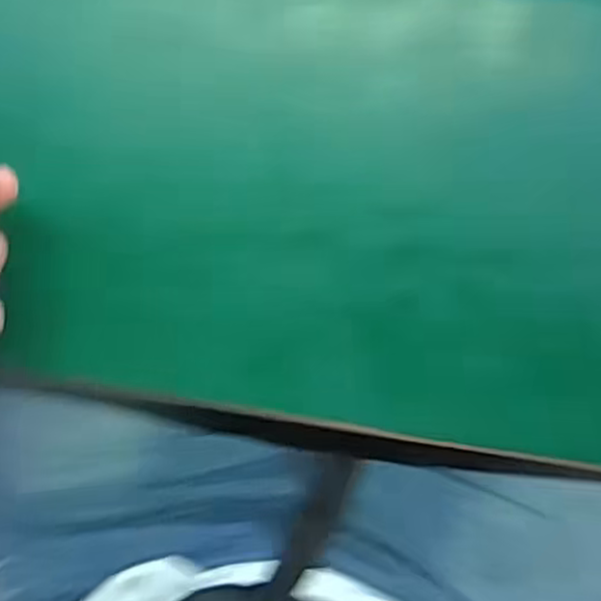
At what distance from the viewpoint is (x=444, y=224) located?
0.35m

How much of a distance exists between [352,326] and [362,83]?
0.13m

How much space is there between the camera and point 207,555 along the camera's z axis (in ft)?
1.32

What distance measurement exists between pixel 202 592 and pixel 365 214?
0.695ft

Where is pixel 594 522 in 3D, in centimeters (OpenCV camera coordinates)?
(18.1, 12.8, 44.7)

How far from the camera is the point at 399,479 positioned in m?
0.48

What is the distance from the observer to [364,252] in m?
0.35

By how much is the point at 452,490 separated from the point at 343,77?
282 millimetres

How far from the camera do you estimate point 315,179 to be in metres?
0.35

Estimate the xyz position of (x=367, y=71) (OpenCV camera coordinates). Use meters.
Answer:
(0.036, -0.123, 0.327)

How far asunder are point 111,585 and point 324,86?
292 millimetres

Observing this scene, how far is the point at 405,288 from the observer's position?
342mm

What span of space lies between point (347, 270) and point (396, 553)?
21.1 cm

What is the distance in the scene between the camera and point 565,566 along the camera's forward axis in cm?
45.0

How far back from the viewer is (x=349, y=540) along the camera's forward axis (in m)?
0.46

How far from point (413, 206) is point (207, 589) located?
0.23 m

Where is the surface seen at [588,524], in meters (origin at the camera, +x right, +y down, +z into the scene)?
(0.178, 0.129, 0.447)

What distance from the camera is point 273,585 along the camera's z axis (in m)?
0.39
